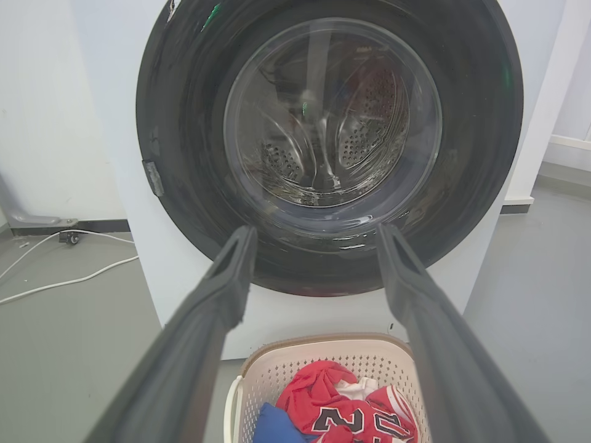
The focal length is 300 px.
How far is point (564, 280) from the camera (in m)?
0.921
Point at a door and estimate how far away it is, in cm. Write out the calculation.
Position in the image: (184, 122)
Endpoints: (140, 148), (514, 148)
Size in pixels = 514 - 140 = 374 px
True size ≈ 48.9 cm
Depth = focal length * true size / size in pixels = 300 * 48.9 / 374 = 39.2 cm
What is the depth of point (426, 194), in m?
0.459
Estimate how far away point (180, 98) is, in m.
0.353
